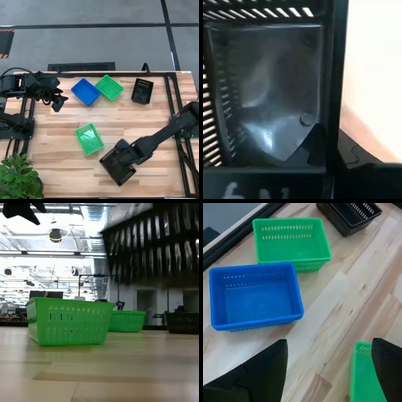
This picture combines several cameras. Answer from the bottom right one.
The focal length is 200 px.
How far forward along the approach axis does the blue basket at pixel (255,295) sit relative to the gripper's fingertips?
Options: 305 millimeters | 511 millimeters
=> 305 millimeters
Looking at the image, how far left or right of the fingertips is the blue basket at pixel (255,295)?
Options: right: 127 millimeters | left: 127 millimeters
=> left: 127 millimeters
